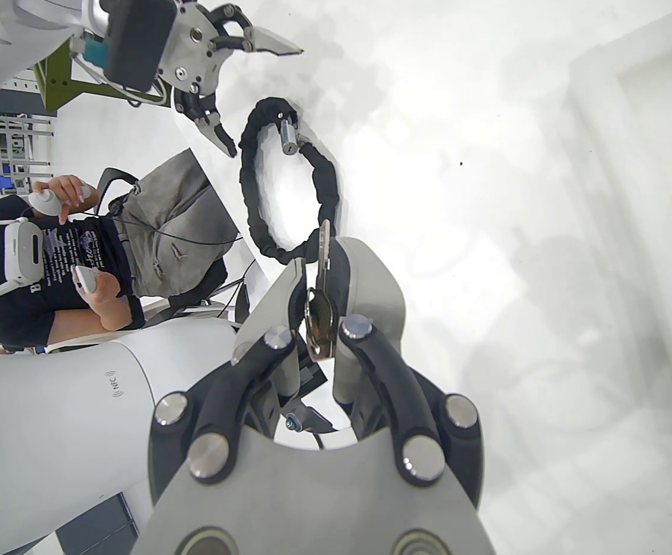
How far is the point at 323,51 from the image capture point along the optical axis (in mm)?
311

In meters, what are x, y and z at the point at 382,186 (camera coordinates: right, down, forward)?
(0.048, -0.097, 0.304)

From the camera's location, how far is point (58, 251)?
2.270ft

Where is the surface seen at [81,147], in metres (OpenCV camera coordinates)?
(-3.153, -1.590, 3.163)

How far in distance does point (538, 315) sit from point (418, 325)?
11.2 centimetres

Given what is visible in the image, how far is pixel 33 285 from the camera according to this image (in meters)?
0.668

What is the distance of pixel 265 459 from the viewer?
6.2cm

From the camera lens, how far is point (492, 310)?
10.39 inches

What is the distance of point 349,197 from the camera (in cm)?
33.3

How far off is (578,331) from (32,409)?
55.1cm

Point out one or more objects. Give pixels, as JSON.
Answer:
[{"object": "key", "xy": [323, 247]}]

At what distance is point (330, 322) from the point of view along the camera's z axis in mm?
105

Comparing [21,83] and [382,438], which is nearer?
[382,438]

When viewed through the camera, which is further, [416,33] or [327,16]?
[327,16]

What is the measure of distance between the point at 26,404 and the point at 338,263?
0.420 meters

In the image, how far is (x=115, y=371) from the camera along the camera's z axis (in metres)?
0.381

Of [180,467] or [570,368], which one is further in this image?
[570,368]

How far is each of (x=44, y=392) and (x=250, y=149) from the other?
0.400 meters
